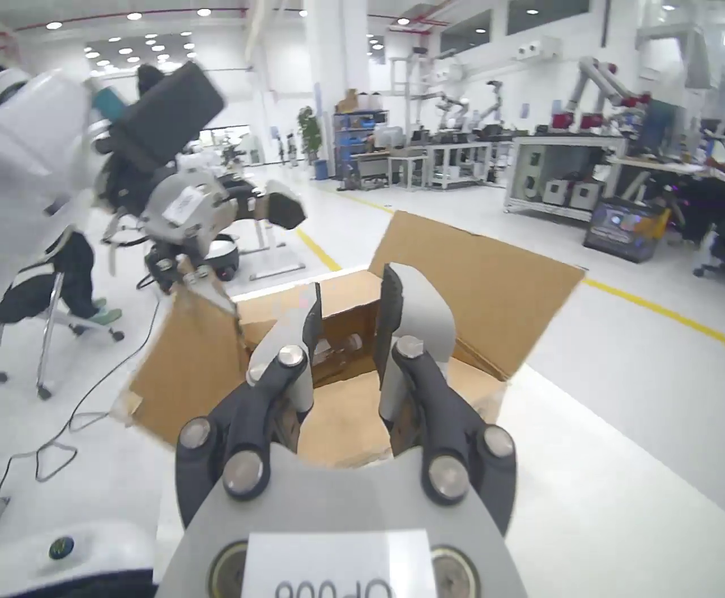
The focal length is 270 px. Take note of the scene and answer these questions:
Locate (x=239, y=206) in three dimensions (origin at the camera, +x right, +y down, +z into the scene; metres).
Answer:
(-0.111, -0.082, 0.263)

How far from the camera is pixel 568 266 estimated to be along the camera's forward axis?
23.7 centimetres

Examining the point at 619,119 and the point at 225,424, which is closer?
the point at 225,424

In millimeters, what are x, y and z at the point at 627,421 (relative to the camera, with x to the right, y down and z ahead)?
(1046, 495, 943)

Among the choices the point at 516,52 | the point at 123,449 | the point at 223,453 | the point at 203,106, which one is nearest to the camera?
the point at 223,453

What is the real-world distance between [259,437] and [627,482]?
0.458m

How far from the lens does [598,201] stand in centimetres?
214.9

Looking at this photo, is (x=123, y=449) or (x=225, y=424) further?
(x=123, y=449)

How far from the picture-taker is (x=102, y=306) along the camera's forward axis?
1982mm

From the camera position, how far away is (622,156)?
2.133 m

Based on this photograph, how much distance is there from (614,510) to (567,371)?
1.142m

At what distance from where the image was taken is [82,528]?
507mm

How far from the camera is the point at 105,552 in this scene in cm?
46.9

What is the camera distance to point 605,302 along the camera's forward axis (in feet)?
5.171

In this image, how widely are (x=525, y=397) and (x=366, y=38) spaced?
7671 millimetres

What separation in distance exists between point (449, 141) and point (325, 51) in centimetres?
343.4

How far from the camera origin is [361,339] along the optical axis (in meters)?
0.498

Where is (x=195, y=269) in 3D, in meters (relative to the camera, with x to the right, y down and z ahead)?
(-0.138, -0.018, 0.234)

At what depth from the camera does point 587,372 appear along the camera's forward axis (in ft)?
3.813

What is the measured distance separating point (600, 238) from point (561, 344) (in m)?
1.496

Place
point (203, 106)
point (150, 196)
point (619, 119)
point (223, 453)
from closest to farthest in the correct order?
point (223, 453), point (203, 106), point (150, 196), point (619, 119)

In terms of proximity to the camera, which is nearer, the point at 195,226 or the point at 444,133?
the point at 195,226

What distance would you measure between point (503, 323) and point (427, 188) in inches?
199.16
